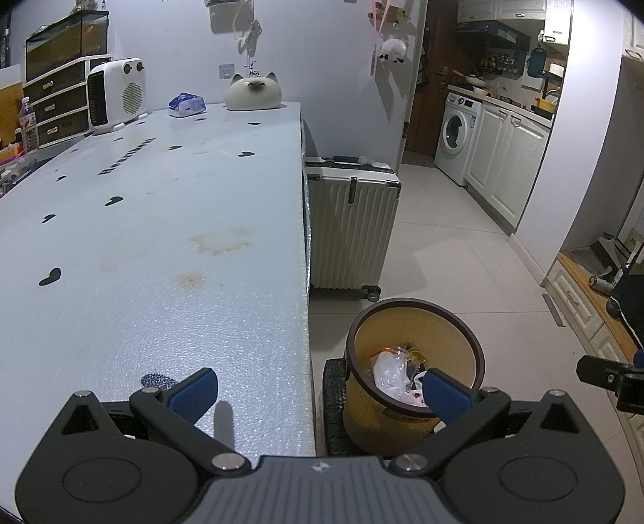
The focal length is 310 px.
> How far off is the cat-shaped ornament at pixel <254, 93> from whoever took this picture?
approx. 81.8cm
> Give the depth of the blue tissue pack at pixel <188, 105> relative to the camera.
approx. 79.1cm
> is the white table at pixel <154, 245> closer than 62cm to the camera
yes
> Range to the yellow waste bin at pixel <454, 328>?
approx. 55.4cm
> Which of these is closer to the viewer: pixel <301, 307> or the small heater at pixel <117, 95>?
pixel <301, 307>
> Find the depth of pixel <233, 337>.
approx. 18.6cm
> Distance from the blue tissue pack at pixel <188, 105> to the small heater at pixel <117, 95>?
approx. 24.5cm
> How far into the scene is pixel <520, 177>, counting from the camera?
approx. 176.2cm
